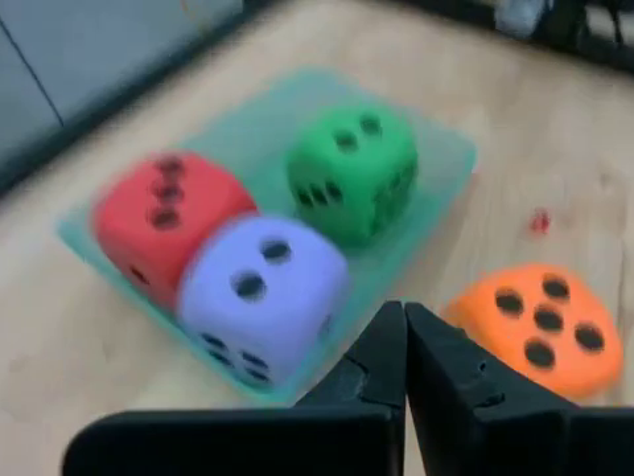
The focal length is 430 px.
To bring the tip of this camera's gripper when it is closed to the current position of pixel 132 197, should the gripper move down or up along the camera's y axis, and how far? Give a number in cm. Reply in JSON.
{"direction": "up", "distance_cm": 4.5}

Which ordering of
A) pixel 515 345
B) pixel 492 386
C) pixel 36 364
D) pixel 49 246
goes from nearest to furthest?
pixel 492 386
pixel 515 345
pixel 36 364
pixel 49 246

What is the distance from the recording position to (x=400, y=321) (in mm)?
91

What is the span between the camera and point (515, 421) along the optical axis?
44mm

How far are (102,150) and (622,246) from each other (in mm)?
484

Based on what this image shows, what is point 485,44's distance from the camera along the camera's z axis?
554 millimetres

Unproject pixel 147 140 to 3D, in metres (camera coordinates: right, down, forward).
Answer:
(-0.160, -0.093, 0.427)

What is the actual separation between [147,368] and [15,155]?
9.16 inches

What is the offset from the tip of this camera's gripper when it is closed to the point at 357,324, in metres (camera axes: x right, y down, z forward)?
(0.008, 0.043, 0.204)

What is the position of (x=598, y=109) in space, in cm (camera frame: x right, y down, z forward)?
(33.6, -15.4, 47.5)

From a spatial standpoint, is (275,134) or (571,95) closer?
(275,134)

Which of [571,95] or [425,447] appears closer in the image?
[425,447]

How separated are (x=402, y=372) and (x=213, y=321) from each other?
7.14 inches

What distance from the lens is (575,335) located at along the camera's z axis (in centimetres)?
22.0

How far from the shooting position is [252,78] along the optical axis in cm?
49.4

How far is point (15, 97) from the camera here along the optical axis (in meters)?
1.814

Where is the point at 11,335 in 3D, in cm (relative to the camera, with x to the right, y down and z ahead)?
(-20.5, 6.6, 30.9)

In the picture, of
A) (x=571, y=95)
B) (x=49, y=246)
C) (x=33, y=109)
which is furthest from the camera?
(x=33, y=109)

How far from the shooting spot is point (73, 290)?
32.9 centimetres

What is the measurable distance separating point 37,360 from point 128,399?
0.228ft

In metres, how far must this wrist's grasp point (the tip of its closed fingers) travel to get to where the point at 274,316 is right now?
0.130

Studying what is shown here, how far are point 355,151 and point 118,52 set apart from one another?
6.741 feet

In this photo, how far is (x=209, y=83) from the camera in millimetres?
484

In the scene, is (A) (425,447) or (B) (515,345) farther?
(B) (515,345)

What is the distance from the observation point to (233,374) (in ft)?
0.917

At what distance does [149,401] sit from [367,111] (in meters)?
0.252

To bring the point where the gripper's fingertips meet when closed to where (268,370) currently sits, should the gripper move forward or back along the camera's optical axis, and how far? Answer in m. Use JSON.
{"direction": "forward", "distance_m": 0.132}
